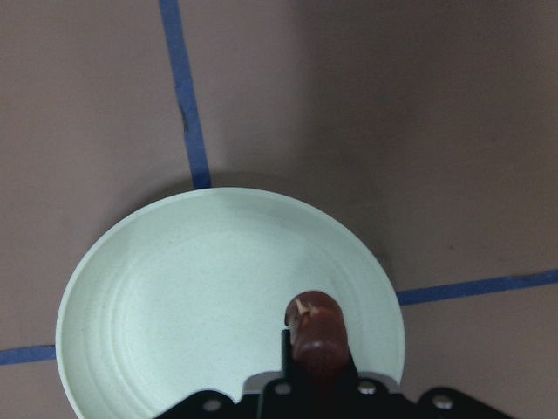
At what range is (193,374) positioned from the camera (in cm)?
25.6

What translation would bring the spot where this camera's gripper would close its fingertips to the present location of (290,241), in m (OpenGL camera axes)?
(-0.007, 0.039, -0.077)

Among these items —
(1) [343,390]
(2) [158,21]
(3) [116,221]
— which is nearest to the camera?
(1) [343,390]

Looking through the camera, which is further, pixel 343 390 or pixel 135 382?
pixel 135 382

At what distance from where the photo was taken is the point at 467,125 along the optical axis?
229 millimetres

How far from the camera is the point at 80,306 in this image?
0.230 meters

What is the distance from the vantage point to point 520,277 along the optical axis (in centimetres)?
25.1

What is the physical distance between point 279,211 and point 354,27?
10.7 centimetres

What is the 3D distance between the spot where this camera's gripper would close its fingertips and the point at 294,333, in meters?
0.028

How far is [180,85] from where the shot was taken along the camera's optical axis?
221 millimetres

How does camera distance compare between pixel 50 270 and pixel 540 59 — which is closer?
pixel 540 59

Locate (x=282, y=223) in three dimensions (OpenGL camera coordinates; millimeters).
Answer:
(0, -8, -232)

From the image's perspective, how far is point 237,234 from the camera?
0.778ft

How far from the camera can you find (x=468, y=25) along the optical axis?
0.216 m

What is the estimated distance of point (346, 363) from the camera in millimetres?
130

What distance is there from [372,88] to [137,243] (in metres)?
0.158

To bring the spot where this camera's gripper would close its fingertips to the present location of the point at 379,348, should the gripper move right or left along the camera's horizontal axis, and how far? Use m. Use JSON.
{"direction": "right", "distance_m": 0.046}

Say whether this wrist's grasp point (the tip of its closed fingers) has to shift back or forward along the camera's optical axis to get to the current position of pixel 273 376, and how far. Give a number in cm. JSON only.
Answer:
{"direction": "back", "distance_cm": 3.4}

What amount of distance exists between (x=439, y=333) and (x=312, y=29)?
0.201 metres

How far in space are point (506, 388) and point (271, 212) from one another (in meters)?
0.201

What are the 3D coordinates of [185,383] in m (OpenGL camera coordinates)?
(-0.062, -0.112, -0.258)

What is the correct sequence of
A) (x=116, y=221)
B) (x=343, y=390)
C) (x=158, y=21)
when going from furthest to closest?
(x=116, y=221)
(x=158, y=21)
(x=343, y=390)

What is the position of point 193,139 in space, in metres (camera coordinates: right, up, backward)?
(-0.051, 0.039, -0.228)

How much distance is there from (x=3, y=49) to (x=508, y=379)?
364 mm

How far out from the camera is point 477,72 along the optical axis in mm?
222

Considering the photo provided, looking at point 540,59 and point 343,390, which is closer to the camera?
point 343,390

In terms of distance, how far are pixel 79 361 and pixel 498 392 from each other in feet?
0.882
